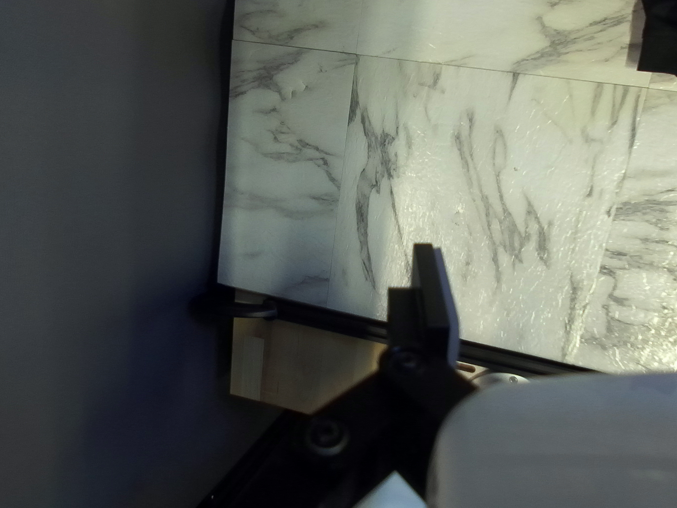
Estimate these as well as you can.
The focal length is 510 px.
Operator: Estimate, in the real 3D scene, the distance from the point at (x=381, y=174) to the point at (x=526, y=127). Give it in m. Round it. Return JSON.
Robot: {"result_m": 0.17}
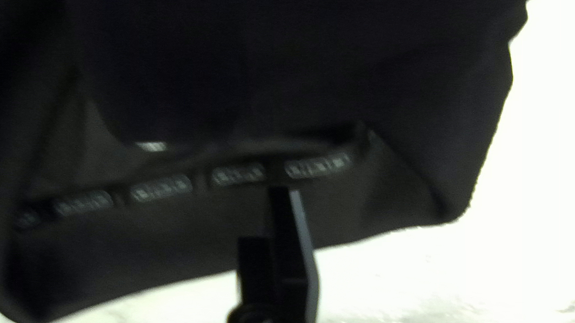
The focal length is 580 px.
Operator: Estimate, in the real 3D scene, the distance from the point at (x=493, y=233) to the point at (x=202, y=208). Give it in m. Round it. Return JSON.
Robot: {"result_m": 0.11}
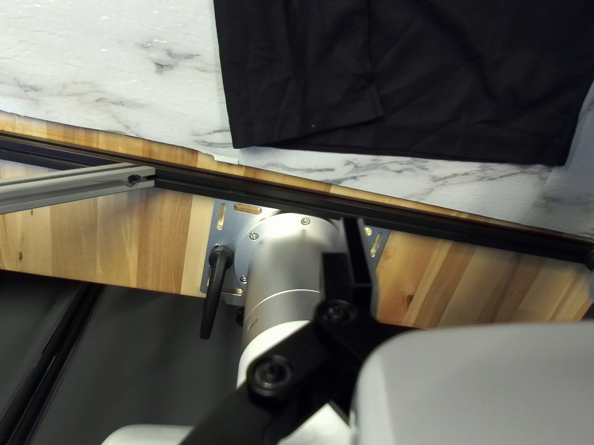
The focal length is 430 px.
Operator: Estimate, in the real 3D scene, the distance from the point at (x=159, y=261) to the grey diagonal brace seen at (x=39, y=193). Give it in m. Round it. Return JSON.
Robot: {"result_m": 0.16}
